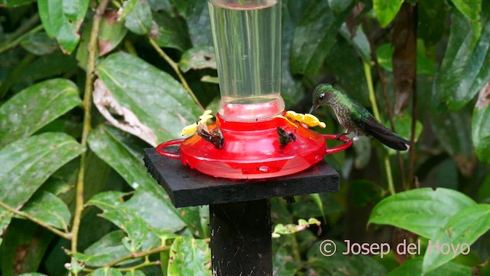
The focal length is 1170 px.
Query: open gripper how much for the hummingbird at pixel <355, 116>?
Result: ~0.04 meters
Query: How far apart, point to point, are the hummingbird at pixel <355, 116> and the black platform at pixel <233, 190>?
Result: ~0.19 meters
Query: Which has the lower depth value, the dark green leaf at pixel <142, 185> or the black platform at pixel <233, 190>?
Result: the black platform
